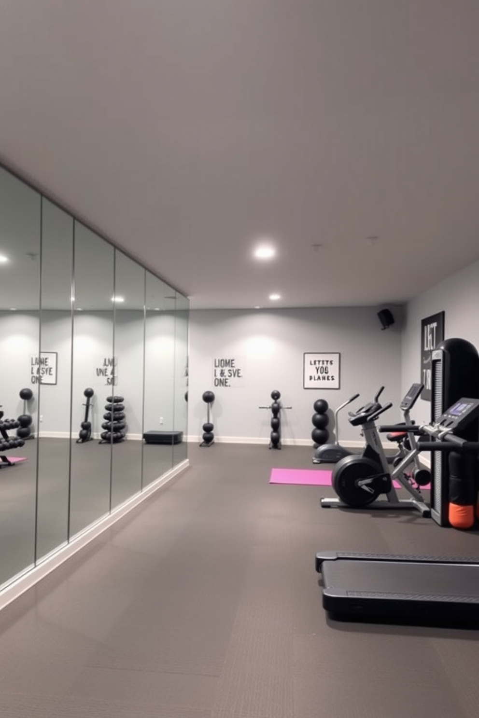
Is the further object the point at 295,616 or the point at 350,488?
the point at 350,488

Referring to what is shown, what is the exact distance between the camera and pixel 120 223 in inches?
131

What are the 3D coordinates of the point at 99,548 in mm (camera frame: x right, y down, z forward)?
(-1070, 1445, 3203)

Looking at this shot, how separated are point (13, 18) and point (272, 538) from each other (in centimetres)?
345

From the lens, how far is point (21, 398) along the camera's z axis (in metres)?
2.76

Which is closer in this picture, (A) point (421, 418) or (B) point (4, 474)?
(B) point (4, 474)

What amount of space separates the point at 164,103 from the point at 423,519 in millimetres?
3915

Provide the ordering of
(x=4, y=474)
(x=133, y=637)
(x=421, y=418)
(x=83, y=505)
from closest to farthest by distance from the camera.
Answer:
(x=133, y=637) → (x=4, y=474) → (x=83, y=505) → (x=421, y=418)

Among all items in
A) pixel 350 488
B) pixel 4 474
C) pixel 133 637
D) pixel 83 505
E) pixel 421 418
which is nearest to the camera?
pixel 133 637

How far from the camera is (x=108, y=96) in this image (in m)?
1.80

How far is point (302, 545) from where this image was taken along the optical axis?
330 centimetres

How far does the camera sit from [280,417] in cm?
786

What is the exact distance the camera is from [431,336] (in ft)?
19.3

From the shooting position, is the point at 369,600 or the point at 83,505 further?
the point at 83,505

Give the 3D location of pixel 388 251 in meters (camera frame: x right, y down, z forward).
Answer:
(1.46, -1.05, 4.11)

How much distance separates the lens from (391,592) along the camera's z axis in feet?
7.56

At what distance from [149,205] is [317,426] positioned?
541cm

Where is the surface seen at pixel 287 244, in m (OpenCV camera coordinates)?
(0.44, -1.05, 3.85)

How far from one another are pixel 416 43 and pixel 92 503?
373cm

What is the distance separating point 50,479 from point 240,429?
5099 millimetres

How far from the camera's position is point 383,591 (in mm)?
2312

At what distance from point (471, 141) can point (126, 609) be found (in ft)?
10.2

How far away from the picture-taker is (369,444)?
4.23 m
